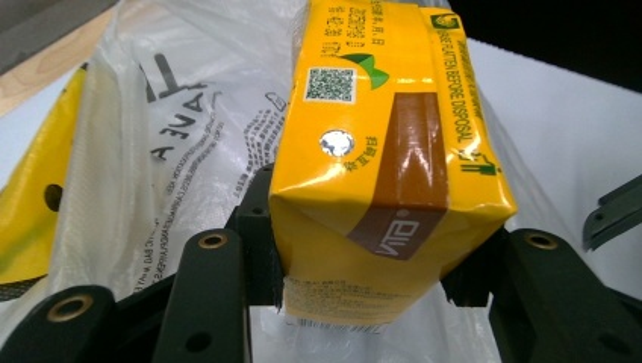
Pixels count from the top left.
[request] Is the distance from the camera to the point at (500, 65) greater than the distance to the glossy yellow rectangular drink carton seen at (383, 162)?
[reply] yes
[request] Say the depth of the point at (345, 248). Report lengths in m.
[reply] ~0.07 m
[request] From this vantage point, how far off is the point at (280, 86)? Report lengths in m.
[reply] ~0.21 m
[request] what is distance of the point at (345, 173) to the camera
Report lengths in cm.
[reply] ~6 cm
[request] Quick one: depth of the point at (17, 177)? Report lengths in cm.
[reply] ~13 cm
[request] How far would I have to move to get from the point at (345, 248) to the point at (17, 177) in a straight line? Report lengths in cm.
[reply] ~15 cm
